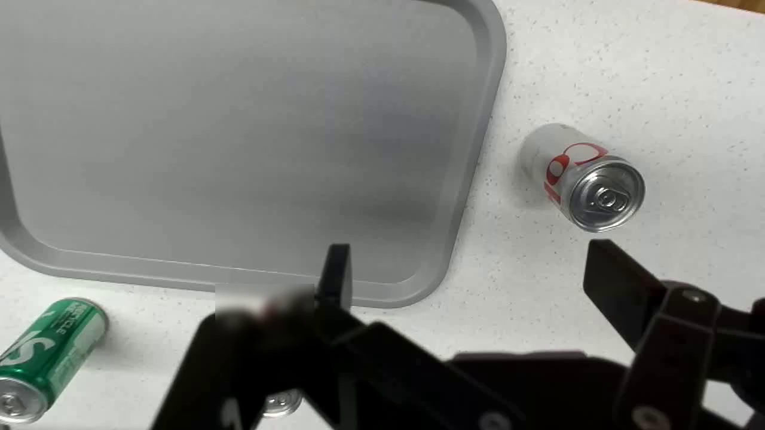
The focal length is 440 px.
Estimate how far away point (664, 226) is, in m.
0.441
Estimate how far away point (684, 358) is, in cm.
8.3
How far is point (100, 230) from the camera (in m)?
0.401
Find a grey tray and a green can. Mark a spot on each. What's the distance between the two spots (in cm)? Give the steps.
Grey tray: pixel (240, 132), depth ≈ 37.0 cm
Green can: pixel (40, 362), depth ≈ 36.3 cm
Difference in the image plane ≈ 25.3 cm
Depth difference = 37.0 - 36.3 = 0.7 cm
Distance = sqrt(difference in the image plane^2 + depth difference^2) = sqrt(25.3^2 + 0.7^2) = 25.3 cm
